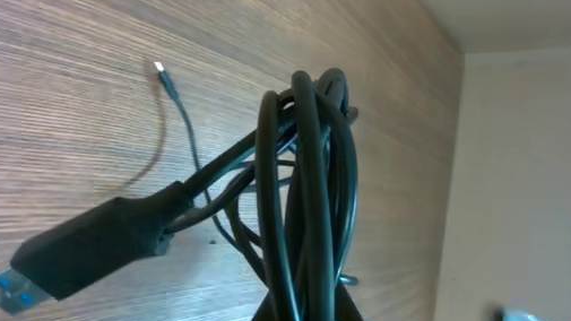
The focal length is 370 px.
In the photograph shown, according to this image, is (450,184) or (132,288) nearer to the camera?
(132,288)

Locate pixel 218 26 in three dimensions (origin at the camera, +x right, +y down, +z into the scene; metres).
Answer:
(-0.058, -0.117, 0.325)

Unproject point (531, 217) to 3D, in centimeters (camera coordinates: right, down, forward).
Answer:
(51.4, 11.9, 72.4)

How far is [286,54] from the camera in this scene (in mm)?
390

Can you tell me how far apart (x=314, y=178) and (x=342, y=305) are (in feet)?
0.087

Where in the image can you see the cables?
(309, 182)

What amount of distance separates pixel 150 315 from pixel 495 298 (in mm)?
739

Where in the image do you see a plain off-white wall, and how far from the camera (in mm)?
(560,204), 695 mm

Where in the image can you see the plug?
[86,251]

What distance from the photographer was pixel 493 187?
778 millimetres

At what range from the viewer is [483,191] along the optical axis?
79.1cm

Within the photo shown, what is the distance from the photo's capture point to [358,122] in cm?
51.0

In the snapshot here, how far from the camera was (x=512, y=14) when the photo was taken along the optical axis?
0.626m

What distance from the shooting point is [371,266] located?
0.573 metres

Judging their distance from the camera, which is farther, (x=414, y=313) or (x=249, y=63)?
(x=414, y=313)

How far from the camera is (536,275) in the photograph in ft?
2.323

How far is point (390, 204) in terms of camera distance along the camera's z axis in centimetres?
60.7

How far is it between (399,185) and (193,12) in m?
0.454

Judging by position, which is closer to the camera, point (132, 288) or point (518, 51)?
point (132, 288)

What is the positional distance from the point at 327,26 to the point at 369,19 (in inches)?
4.02
